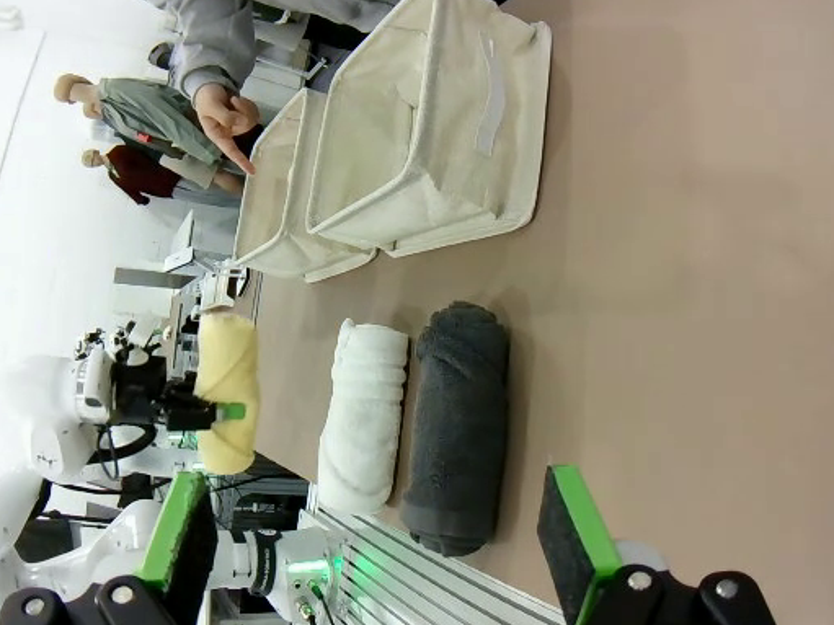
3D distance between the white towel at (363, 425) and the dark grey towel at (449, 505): 18.5 centimeters
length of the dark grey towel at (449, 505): 21.5 centimeters
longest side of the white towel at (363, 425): 20.7 centimeters
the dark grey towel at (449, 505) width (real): 8.0 centimeters
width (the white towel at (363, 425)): 7.9 centimeters
